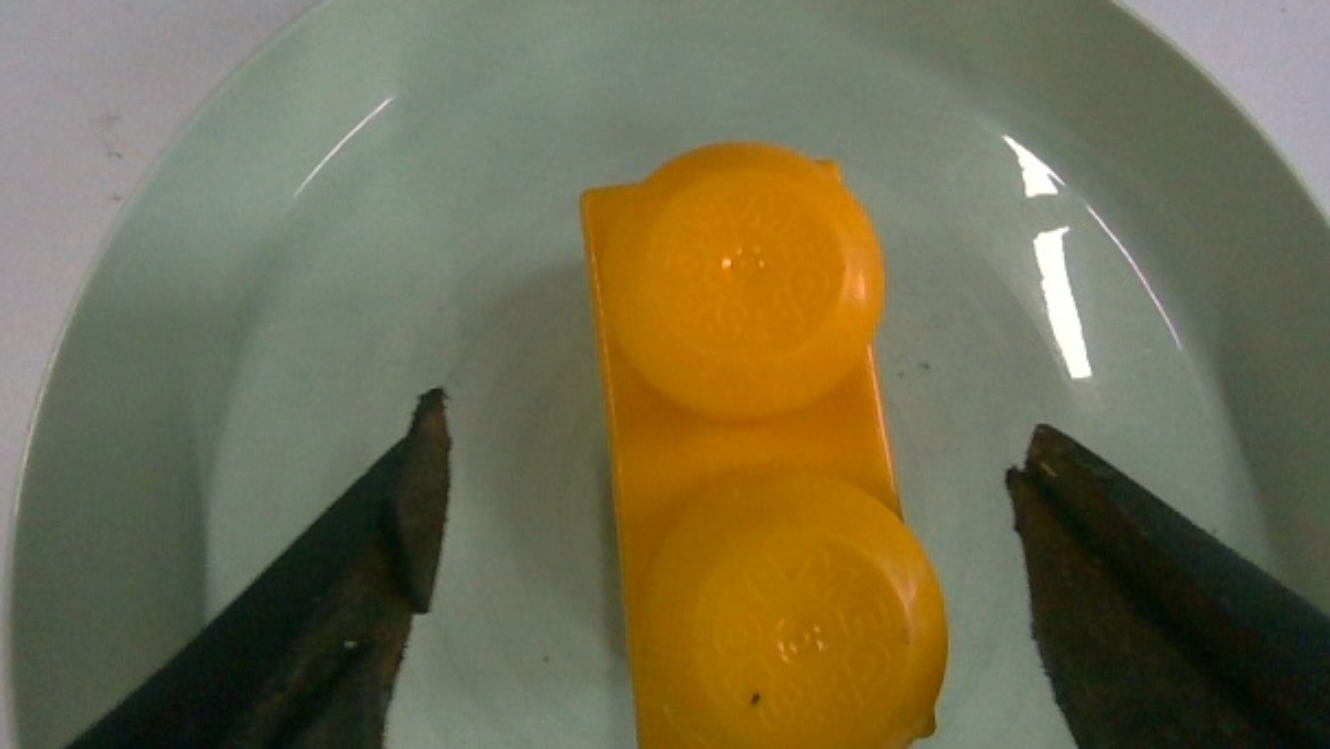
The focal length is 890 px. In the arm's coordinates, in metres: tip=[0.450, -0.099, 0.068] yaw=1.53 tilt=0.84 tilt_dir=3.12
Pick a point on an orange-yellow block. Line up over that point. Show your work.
Orange-yellow block: at (756, 464)
Going straight down, the gripper lands at: (724, 474)
Offset right in the picture ≈ 0.002 m
Offset up in the picture ≈ 0.000 m
Picture right, in the arm's axes = (cos(yaw), sin(yaw)) = (cos(1.53), sin(1.53)) = (0.041, 0.999)
Picture up, in the arm's axes = (-sin(yaw), cos(yaw)) = (-0.999, 0.041)
Move = offset right * picture right + offset up * picture up = 0.002 * (0.041, 0.999) + 0.000 * (-0.999, 0.041) = (0.000, 0.002) m
New position = tip + move = (0.450, -0.099) + (0.000, 0.002) = (0.450, -0.097) m
Distance to move = sqrt(0.000^2 + 0.002^2) = 0.002 m
Lined up before the move (within 0.02 m)? 0.002 < 0.02, so yes
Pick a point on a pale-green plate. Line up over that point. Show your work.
Pale-green plate: at (257, 277)
Going straight down, the gripper lands at: (724, 474)
Offset right in the picture ≈ -0.066 m
Offset up in the picture ≈ 0.032 m
Picture right, in the arm's axes = (cos(yaw), sin(yaw)) = (cos(1.53), sin(1.53)) = (0.041, 0.999)
Picture up, in the arm's axes = (-sin(yaw), cos(yaw)) = (-0.999, 0.041)
Move = offset right * picture right + offset up * picture up = -0.066 * (0.041, 0.999) + 0.032 * (-0.999, 0.041) = (-0.035, -0.065) m
New position = tip + move = (0.450, -0.099) + (-0.035, -0.065) = (0.415, -0.164) m
Distance to move = sqrt((-0.035)^2 + (-0.065)^2) = 0.074 m
Lined up before the move (within 0.02 m)? 0.074 >= 0.02, so no
